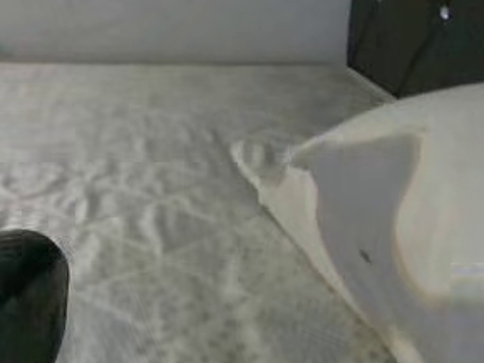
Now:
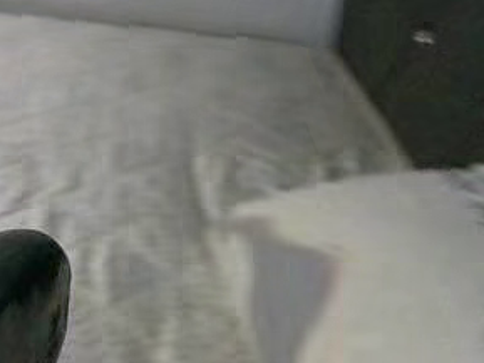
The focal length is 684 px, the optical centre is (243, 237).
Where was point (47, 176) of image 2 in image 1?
[82, 166]
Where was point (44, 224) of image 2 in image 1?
[83, 199]
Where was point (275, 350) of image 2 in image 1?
[360, 238]
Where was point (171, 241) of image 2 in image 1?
[220, 204]
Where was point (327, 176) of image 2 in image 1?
hidden
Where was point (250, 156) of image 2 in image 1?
[286, 141]
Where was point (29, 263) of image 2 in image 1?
on the gripper
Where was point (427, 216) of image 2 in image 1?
out of view
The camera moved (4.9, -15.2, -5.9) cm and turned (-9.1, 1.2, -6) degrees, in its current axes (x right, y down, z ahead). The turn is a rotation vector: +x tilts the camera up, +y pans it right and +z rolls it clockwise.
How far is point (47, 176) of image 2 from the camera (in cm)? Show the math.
Same point in image 1: (82, 166)
Lens distortion: small
Without the rotation = (82, 166) rotated by (9.1, -1.2, 6) degrees = (76, 35)
Shift in y = 35 − 176 = -141 px
Pixels from centre = 35 − 237 = -202 px
Depth = (focal length × move down − pixels from centre × move ahead) ÷ shift = (684 × (-15.2) − (-202) × (-5.9)) ÷ (-141) = (-10396.8 − 1191.8) ÷ (-141) = -11588.6 ÷ (-141) = 82.2 cm
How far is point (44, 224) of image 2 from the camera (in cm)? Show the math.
Same point in image 1: (83, 199)
Lens distortion: small
Without the rotation = (83, 199) rotated by (9.1, -1.2, 6) degrees = (75, 70)
Shift in y = 70 − 224 = -154 px
Pixels from centre = 70 − 237 = -167 px
Depth = (focal length × move down − pixels from centre × move ahead) ÷ shift = (684 × (-15.2) − (-167) × (-5.9)) ÷ (-154) = (-10396.8 − 985.3) ÷ (-154) = -11382.1 ÷ (-154) = 73.9 cm
